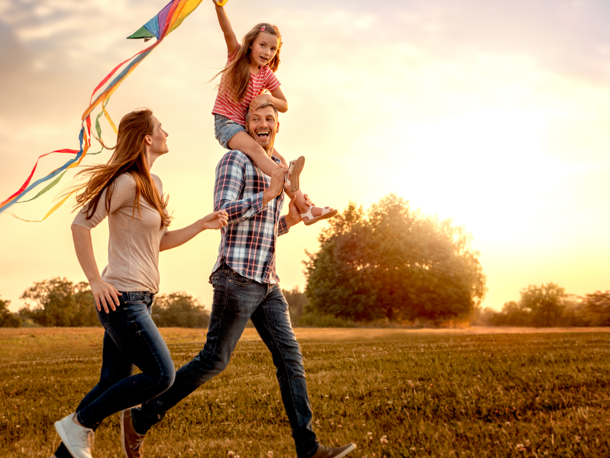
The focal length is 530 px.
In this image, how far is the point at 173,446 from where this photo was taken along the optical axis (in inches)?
179

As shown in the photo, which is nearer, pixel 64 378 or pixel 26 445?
pixel 26 445

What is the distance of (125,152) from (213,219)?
75 cm

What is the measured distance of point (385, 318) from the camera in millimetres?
33900

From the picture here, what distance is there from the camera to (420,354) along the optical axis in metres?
10.7

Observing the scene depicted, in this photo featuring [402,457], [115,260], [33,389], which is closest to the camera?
[115,260]

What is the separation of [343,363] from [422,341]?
20.3ft

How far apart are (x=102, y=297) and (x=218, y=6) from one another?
277cm

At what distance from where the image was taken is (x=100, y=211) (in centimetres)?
338

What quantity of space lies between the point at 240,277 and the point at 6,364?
935 centimetres

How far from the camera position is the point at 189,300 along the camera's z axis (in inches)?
1350

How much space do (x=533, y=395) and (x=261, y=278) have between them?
432cm

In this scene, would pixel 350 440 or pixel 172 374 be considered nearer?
pixel 172 374

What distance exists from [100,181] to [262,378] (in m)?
5.07

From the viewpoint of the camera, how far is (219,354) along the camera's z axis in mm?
3776

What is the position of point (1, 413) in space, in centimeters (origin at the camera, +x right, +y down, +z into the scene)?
(-335, 204, 605)

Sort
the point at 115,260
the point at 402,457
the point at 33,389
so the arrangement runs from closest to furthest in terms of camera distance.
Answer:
the point at 115,260
the point at 402,457
the point at 33,389

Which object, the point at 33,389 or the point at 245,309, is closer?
the point at 245,309

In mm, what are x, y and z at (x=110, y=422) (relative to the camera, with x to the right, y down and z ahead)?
(-1928, 1927, 5381)

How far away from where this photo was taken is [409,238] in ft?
112

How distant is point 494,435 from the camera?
4.62 m

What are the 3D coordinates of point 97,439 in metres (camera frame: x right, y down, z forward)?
(-1.84, 1.87, 4.81)

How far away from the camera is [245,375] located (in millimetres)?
8093
